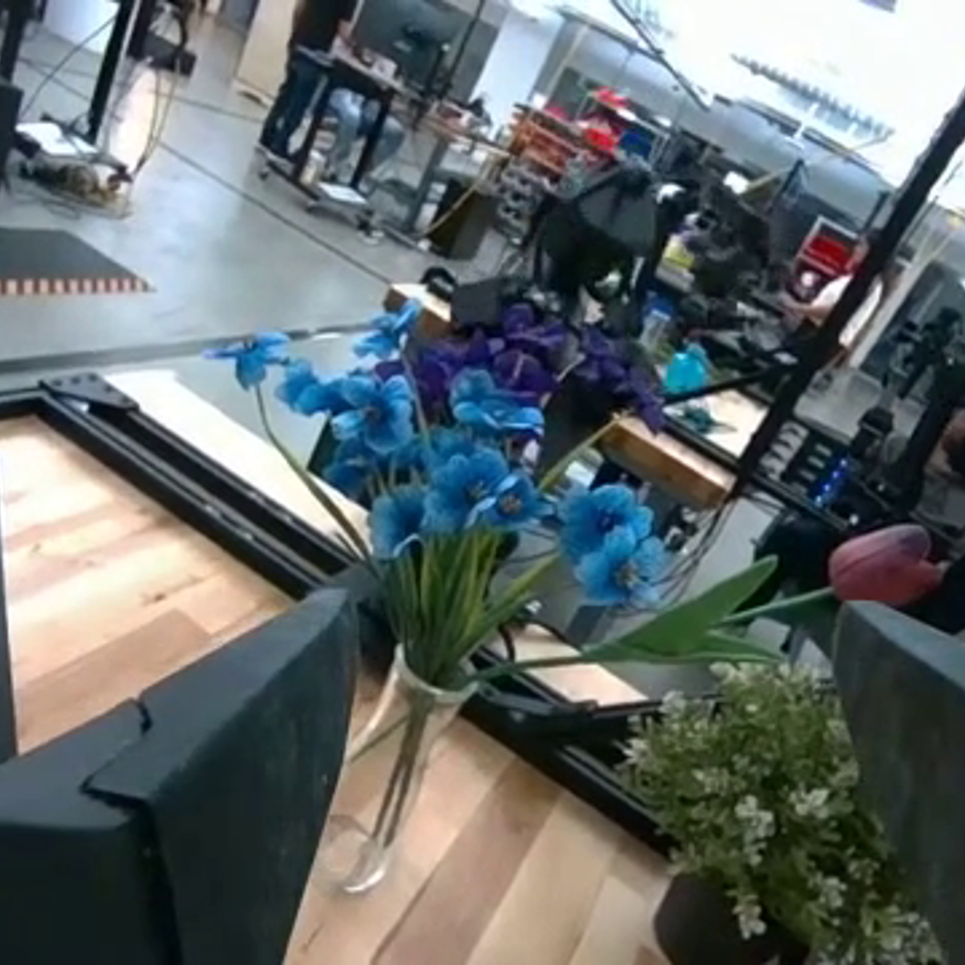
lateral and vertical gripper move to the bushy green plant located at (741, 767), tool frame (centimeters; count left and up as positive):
-10.8, -25.8
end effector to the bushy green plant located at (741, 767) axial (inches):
12.2
